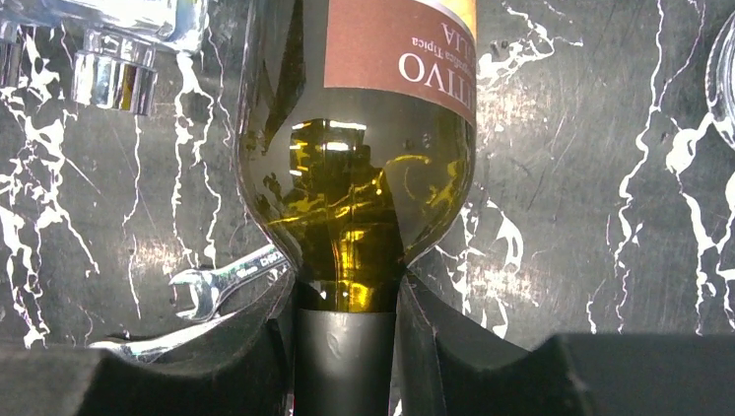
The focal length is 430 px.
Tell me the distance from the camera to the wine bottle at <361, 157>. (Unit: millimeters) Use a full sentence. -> The wine bottle at <361, 157> is at a depth of 105 millimeters.
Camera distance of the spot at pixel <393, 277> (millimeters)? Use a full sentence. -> The distance between the lens and the spot at pixel <393, 277> is 119 millimeters.
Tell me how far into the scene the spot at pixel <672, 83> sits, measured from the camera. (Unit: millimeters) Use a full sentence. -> From where the picture was taken, the spot at pixel <672, 83> is about 203 millimeters away.
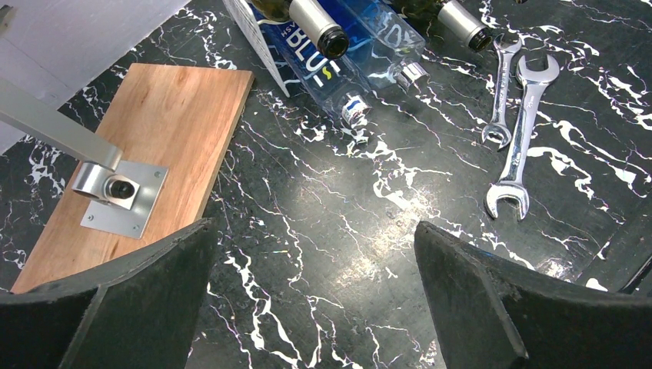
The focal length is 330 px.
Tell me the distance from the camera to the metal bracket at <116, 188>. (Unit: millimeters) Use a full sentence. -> The metal bracket at <116, 188> is at a depth of 398 millimeters.
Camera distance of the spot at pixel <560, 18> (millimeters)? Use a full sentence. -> The distance between the lens and the spot at pixel <560, 18> is 435 millimeters.
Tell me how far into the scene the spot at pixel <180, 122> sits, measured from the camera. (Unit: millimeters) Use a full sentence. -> From where the picture was taken, the spot at pixel <180, 122> is about 473 millimeters away.
